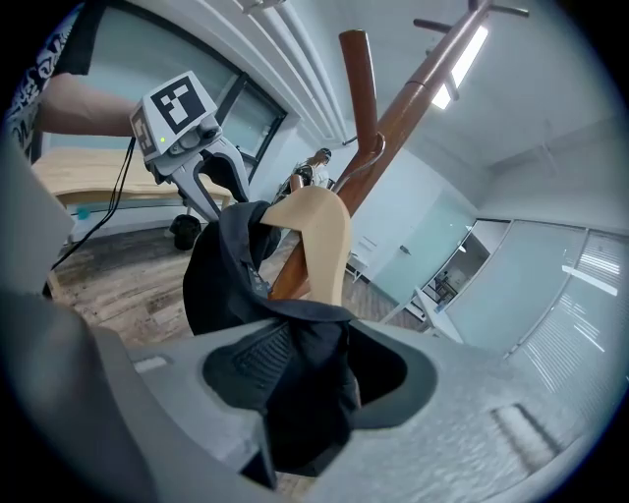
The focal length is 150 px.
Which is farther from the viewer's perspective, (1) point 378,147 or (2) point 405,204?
(2) point 405,204

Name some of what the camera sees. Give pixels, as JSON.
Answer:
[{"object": "hanger", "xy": [320, 241]}]

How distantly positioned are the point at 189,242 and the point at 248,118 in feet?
5.575

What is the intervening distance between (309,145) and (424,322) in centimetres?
345.1

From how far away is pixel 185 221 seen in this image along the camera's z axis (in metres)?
1.148

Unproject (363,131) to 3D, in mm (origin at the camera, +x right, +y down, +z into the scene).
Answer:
(39, -99, 103)

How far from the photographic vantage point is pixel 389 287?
2753mm

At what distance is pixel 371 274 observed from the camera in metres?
2.831

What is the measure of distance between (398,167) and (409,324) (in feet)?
9.856

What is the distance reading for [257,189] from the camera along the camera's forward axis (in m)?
2.216

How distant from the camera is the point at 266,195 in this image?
8.089 ft

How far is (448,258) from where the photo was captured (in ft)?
7.387

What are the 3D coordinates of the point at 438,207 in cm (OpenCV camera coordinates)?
(218.3, -73.5, 216.6)

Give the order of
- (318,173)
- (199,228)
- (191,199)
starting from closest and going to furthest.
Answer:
1. (191,199)
2. (199,228)
3. (318,173)

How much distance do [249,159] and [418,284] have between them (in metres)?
3.700

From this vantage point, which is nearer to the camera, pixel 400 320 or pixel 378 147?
pixel 378 147

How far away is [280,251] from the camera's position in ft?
7.464

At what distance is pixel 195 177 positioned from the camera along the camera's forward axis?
148 millimetres
